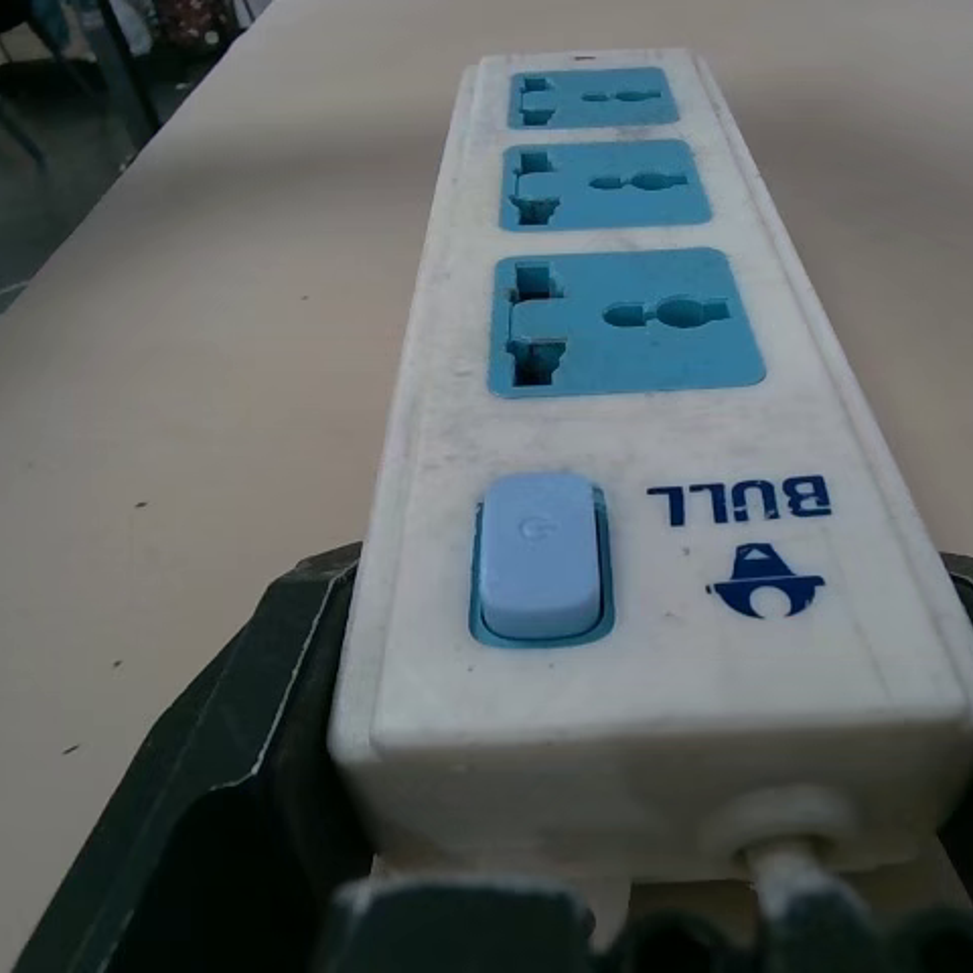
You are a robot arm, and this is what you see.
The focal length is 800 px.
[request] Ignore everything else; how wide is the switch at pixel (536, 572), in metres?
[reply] 0.010 m
